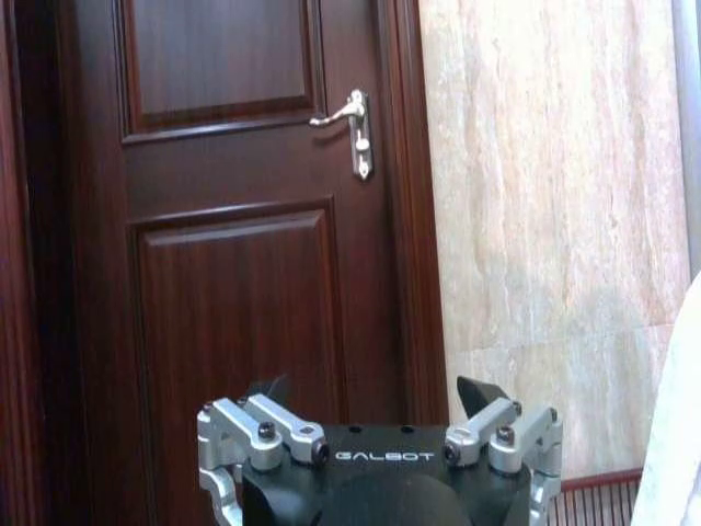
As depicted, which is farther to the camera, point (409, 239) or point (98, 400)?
point (98, 400)

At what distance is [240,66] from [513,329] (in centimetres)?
69.5

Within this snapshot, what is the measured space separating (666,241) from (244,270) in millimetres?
835

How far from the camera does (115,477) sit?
30.25 inches

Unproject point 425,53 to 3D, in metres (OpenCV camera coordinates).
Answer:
(0.138, -0.310, 0.685)

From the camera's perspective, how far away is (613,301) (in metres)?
0.672

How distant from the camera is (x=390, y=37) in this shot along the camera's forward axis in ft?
2.216

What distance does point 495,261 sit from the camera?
677mm

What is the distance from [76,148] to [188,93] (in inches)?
9.94

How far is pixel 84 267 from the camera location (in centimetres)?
76.1

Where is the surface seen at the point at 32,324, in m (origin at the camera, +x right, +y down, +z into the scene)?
(-0.593, 0.078, 0.662)

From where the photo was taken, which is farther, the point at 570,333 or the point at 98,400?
the point at 98,400

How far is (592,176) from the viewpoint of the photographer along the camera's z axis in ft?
2.227

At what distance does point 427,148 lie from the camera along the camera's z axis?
66.5 centimetres

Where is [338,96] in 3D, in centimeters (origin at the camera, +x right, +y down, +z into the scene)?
(-3.2, -28.0, 77.8)

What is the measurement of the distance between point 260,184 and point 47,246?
0.418 metres

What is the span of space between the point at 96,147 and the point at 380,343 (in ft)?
2.245

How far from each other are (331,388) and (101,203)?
0.575 m

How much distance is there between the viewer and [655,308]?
2.202 feet

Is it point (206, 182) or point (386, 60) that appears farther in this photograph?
point (206, 182)

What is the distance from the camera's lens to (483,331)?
2.218 ft
